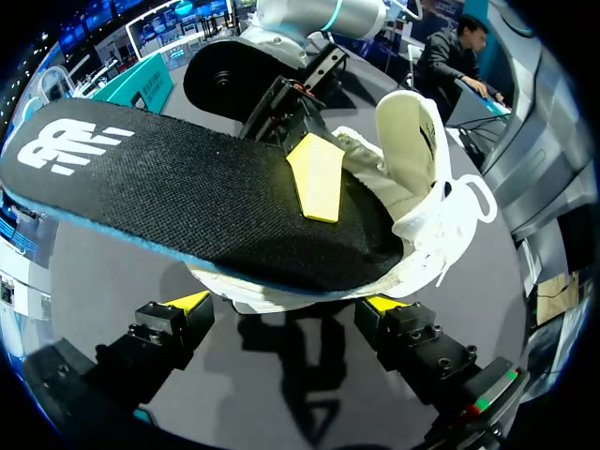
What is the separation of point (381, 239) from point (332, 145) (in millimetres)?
64

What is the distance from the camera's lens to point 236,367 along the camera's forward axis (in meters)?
0.150

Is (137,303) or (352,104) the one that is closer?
(137,303)

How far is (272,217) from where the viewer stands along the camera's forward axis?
0.075 metres

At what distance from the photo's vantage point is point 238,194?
0.229ft

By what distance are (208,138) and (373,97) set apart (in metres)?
0.392

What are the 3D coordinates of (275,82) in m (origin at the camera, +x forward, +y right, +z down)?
(0.118, -0.014, -0.104)

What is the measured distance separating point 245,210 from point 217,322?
0.156 meters

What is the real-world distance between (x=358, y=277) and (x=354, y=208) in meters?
0.043

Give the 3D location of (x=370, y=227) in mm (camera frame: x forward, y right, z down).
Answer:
(114, 47, 2)

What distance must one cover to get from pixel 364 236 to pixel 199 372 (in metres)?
0.205

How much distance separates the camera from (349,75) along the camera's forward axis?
1.227 feet

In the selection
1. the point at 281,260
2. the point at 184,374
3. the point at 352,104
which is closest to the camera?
the point at 281,260

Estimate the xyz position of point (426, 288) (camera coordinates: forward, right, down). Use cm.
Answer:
(17.4, 14.4, 7.0)

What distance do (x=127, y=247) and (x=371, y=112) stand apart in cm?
45.3

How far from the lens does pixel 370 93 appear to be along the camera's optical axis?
333 millimetres

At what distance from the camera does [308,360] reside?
154 millimetres

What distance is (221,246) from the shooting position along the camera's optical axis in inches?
2.24

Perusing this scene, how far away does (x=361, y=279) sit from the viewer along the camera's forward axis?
0.088 metres

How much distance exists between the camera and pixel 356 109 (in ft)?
0.993

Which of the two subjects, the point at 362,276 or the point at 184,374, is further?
the point at 184,374

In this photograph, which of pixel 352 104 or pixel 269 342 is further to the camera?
pixel 352 104

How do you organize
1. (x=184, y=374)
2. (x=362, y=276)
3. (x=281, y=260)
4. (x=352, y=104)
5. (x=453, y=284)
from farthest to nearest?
(x=352, y=104) → (x=453, y=284) → (x=184, y=374) → (x=362, y=276) → (x=281, y=260)
